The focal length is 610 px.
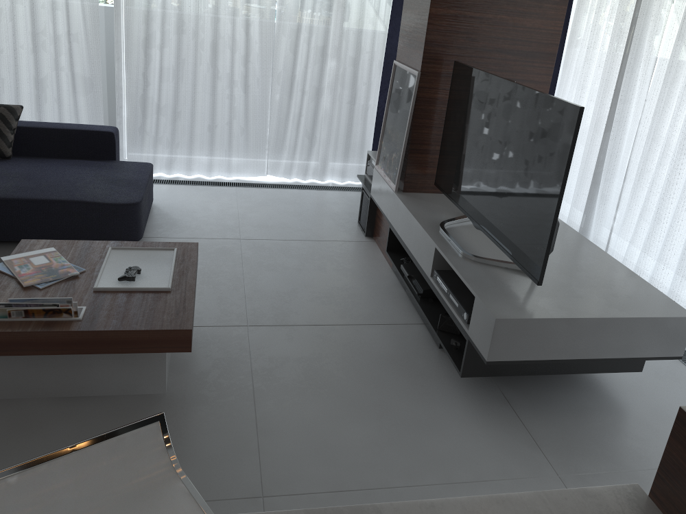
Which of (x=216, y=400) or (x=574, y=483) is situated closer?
(x=574, y=483)

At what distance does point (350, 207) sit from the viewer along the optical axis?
184 inches

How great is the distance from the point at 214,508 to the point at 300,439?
43cm

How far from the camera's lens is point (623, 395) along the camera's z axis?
9.19 feet

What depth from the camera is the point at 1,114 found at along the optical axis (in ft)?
12.7

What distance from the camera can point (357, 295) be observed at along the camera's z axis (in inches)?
134

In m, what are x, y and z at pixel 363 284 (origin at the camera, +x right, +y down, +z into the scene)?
(0.12, 0.16, 3.52)

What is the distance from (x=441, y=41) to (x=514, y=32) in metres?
0.42

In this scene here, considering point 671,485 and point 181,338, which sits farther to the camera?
point 181,338

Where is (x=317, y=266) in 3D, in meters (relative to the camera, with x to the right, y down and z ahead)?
(-0.15, 0.05, 3.68)

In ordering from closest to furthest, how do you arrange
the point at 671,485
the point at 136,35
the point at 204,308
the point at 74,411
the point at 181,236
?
1. the point at 671,485
2. the point at 74,411
3. the point at 204,308
4. the point at 181,236
5. the point at 136,35

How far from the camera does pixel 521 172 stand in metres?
2.49

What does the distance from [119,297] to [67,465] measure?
4.35 feet

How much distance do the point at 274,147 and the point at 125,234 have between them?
1.77 metres

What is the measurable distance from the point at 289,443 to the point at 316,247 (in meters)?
1.79

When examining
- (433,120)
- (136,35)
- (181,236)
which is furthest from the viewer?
(136,35)

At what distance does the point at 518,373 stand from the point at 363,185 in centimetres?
197

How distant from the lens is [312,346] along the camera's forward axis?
114 inches

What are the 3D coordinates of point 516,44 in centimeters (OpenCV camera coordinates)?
(97, -118, 329)

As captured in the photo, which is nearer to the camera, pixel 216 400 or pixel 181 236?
pixel 216 400

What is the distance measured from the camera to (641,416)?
2.67m

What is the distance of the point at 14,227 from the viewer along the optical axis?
3446 mm

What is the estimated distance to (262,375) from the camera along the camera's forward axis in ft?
8.71
